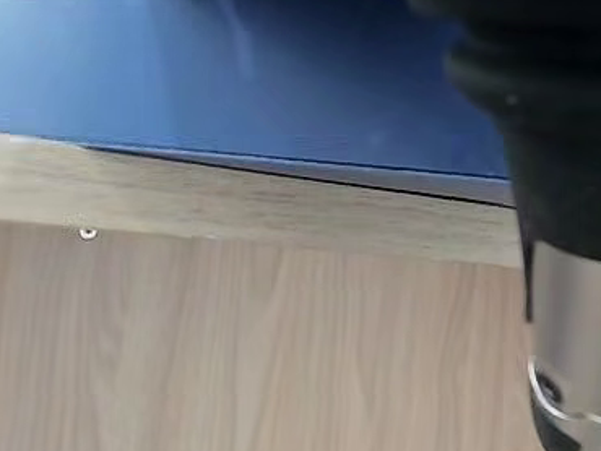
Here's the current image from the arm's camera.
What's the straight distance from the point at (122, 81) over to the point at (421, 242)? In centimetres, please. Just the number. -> 8.5
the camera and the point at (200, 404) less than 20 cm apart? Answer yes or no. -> no
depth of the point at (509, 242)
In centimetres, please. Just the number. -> 13.7
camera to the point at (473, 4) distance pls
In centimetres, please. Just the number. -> 5.8
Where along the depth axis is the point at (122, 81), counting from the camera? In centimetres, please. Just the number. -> 12.4
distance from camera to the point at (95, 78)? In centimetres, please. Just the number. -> 12.6
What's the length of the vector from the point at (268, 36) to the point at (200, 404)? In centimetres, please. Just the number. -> 28.6
